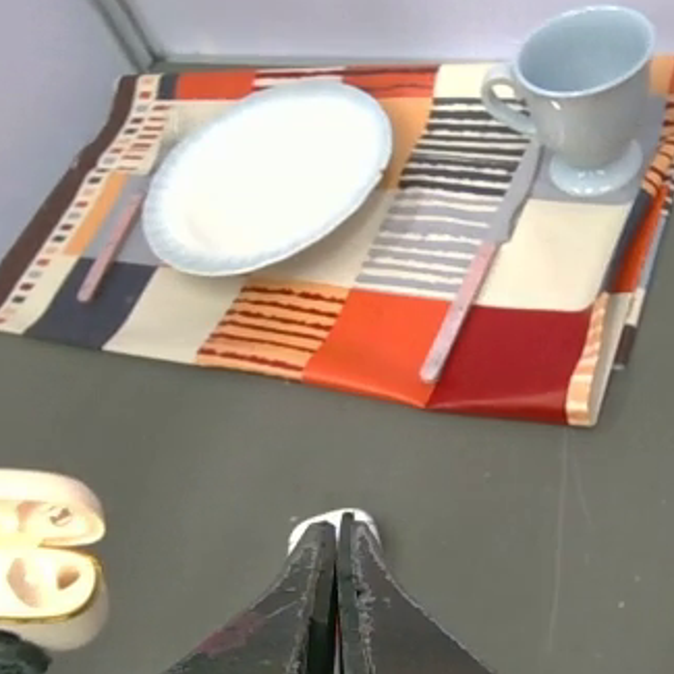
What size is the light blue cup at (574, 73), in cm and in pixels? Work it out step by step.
Actual size ≈ 9.5 cm
Opposite edges: (535, 30), (633, 137)
Apparent size = sqrt((633 - 535)^2 + (137 - 30)^2) = 145 px
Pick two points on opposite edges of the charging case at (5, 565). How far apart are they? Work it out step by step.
Actual size ≈ 4.3 cm
Opposite edges: (2, 628), (10, 469)
Apparent size = sqrt((10 - 2)^2 + (628 - 469)^2) = 159 px
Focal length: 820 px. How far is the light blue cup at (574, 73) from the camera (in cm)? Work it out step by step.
Depth = focal length * actual size / apparent size = 820 * 9.5 / 145 = 53.7 cm
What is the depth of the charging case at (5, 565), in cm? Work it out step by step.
Depth = focal length * actual size / apparent size = 820 * 4.3 / 159 = 22.2 cm
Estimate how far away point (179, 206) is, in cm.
65.8
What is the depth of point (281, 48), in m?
0.807
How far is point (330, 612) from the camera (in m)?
0.101
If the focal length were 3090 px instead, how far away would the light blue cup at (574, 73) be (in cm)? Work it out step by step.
Depth = focal length * actual size / apparent size = 3090 * 9.5 / 145 = 202.4 cm
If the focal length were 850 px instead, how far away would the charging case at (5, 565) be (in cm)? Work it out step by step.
Depth = focal length * actual size / apparent size = 850 * 4.3 / 159 = 23.0 cm
